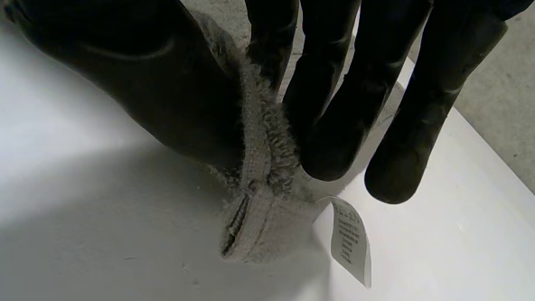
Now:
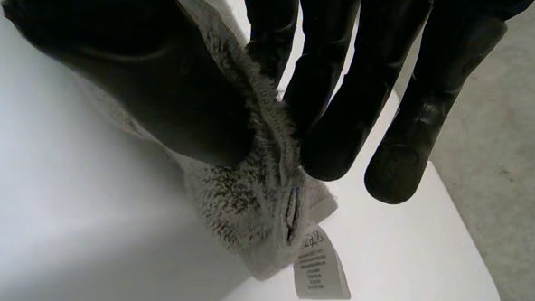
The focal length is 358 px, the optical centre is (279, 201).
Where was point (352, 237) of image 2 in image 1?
[464, 234]
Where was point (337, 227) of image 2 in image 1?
[442, 223]
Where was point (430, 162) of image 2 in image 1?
[477, 135]
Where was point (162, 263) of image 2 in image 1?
out of view
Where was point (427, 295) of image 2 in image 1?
out of view
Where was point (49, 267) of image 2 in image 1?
out of view
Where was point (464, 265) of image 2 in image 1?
out of view
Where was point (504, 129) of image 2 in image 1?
out of view
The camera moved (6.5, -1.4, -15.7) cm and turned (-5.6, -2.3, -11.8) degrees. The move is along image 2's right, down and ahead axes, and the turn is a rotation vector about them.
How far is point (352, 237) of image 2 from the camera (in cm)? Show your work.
Match in image 1: (464, 234)
Lens distortion: small
With the camera's turn undone = (464, 234) rotated by (5.6, 2.3, 11.8) degrees = (473, 238)
Shift in x = 473 - 352 = 121 px
Pixels from centre = 473 - 279 = 194 px
Depth = (focal length * move right - pixels from centre * move ahead) / shift = (358 * 6.5 - 194 * (-15.7)) / 121 = (2327 - (-3045.8)) / 121 = 5372.8 / 121 = 44.4 cm
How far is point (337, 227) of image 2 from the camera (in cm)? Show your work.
Match in image 1: (442, 223)
Lens distortion: small
With the camera's turn undone = (442, 223) rotated by (5.6, 2.3, 11.8) degrees = (454, 223)
Shift in x = 454 - 337 = 117 px
Pixels from centre = 454 - 279 = 175 px
Depth = (focal length * move right - pixels from centre * move ahead) / shift = (358 * 6.5 - 175 * (-15.7)) / 117 = (2327 - (-2747.5)) / 117 = 5074.5 / 117 = 43.4 cm
